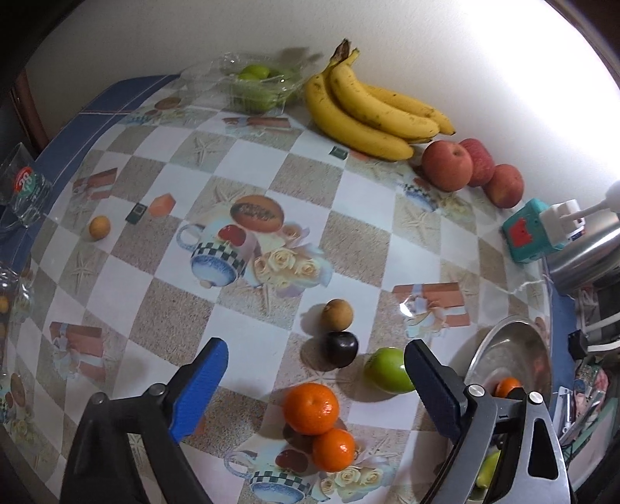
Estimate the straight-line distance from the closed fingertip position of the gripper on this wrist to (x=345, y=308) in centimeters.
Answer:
5.8

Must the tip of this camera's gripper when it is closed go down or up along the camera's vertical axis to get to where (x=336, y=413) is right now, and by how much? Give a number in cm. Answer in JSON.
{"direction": "down", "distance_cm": 6.4}

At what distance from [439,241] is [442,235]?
0.012 m

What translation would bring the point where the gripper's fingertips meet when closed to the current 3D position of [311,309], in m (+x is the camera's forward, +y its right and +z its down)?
(0.069, -0.002, -0.004)

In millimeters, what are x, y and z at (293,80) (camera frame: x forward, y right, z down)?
(263, -29, -282)

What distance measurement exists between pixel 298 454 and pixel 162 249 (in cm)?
21.7

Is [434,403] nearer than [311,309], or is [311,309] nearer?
[434,403]

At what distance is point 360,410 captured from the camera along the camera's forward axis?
176 mm

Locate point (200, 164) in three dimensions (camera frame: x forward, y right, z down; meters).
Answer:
(0.229, -0.129, -0.124)

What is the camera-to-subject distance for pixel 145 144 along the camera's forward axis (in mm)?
224

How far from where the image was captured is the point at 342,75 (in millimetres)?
225

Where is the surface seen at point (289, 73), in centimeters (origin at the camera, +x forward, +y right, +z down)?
(27.3, -3.8, -31.0)

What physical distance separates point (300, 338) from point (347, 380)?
5.4 centimetres

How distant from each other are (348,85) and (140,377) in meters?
0.382

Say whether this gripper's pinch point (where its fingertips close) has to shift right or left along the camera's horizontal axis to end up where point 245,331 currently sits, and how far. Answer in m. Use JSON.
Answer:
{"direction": "left", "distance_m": 0.055}

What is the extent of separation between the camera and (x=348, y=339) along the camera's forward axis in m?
0.173

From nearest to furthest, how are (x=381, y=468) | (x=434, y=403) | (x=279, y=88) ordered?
(x=434, y=403) → (x=381, y=468) → (x=279, y=88)

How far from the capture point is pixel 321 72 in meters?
0.240

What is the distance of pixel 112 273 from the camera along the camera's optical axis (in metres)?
0.171

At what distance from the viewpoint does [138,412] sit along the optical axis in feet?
0.169

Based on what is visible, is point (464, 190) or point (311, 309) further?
point (464, 190)

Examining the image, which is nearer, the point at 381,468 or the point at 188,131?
the point at 381,468

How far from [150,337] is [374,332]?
19.6 centimetres

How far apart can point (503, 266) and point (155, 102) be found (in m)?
0.625

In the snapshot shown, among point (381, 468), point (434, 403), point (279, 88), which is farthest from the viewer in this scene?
point (279, 88)

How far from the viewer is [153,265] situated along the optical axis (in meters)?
0.184

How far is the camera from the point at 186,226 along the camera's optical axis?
203 mm
